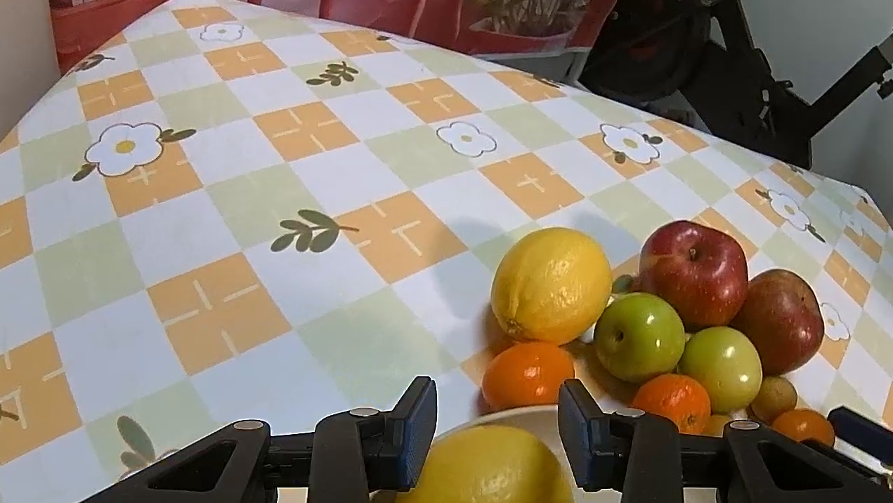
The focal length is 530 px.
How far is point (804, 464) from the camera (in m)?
0.08
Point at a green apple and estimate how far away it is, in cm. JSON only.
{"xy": [640, 335], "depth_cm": 24.3}
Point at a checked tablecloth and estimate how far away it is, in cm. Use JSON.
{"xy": [258, 185], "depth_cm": 28.3}
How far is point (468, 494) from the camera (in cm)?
14.3
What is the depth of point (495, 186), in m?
0.34
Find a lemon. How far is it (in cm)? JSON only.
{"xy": [484, 484], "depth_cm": 14.4}
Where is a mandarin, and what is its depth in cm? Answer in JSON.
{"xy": [528, 372], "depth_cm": 21.9}
